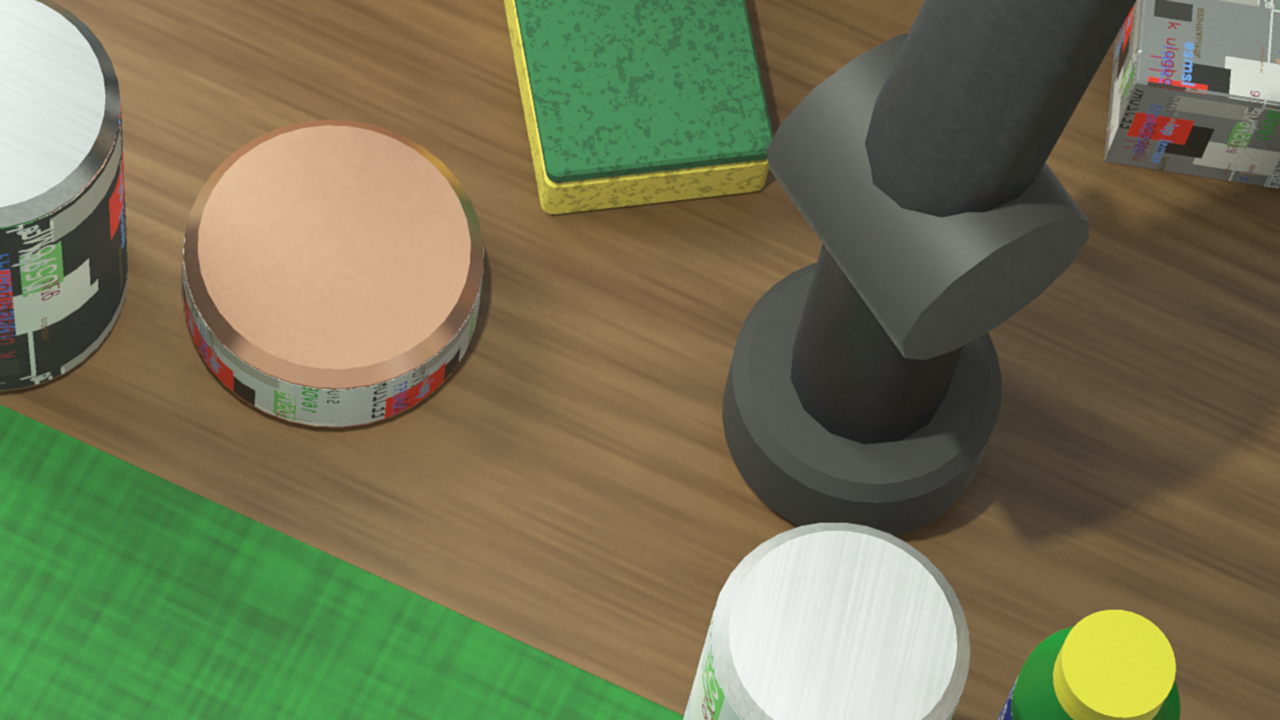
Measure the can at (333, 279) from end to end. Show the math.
Actual size ≈ 8.8 cm
Edge pixels: (333, 120), (333, 427)
Apparent size = 427 − 120 = 307 px
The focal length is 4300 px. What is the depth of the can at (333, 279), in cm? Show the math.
Distance from the camera = focal length × actual size / apparent size = 4300 × 8.8 / 307 = 123.3 cm
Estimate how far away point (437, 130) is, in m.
1.274
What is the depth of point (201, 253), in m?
1.210
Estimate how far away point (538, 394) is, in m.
1.240
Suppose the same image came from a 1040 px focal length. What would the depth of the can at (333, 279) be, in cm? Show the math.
Distance from the camera = focal length × actual size / apparent size = 1040 × 8.8 / 307 = 29.8 cm
